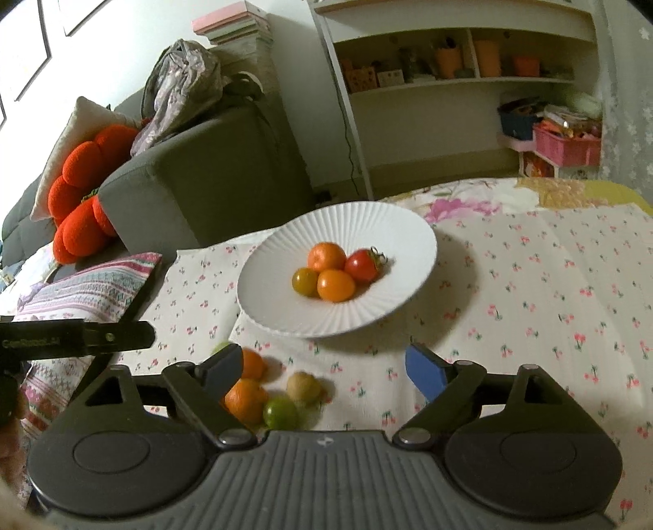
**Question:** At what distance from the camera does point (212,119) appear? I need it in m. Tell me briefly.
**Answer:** 0.581 m, roughly.

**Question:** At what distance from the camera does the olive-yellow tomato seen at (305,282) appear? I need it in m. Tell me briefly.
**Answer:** 0.304 m, roughly.

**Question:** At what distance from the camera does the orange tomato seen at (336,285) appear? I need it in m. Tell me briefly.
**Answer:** 0.291 m, roughly.

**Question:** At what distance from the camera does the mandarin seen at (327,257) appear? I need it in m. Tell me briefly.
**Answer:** 0.313 m, roughly.

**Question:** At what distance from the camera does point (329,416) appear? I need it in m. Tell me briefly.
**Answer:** 0.219 m, roughly.

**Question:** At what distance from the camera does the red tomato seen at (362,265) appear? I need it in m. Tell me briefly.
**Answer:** 0.297 m, roughly.

